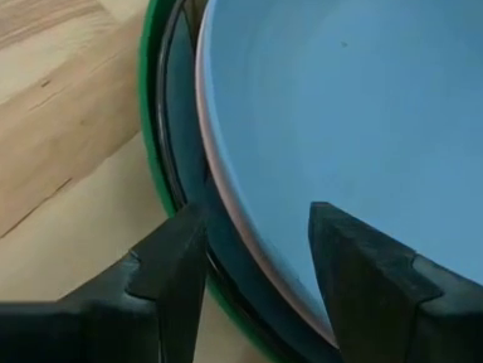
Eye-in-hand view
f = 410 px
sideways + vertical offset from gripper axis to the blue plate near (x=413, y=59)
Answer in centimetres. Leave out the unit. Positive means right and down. (7.3, -3.0)
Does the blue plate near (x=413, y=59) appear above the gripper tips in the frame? yes
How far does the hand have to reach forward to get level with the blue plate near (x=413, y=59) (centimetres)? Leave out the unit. 8.4
